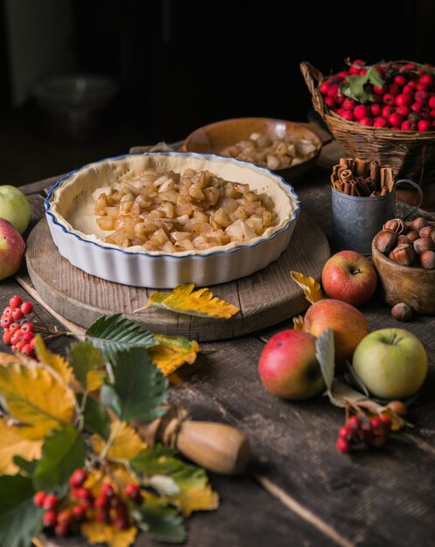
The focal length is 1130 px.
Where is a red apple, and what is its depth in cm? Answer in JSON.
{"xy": [291, 365], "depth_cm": 106.8}
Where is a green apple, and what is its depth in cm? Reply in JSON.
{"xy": [390, 363], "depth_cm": 106.3}
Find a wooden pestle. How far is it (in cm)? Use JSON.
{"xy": [199, 441], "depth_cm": 100.1}
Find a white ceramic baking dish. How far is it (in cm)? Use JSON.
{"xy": [162, 262], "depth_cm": 117.3}
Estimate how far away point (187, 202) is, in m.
1.280
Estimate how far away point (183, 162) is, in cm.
142.1
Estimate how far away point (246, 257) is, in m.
1.211
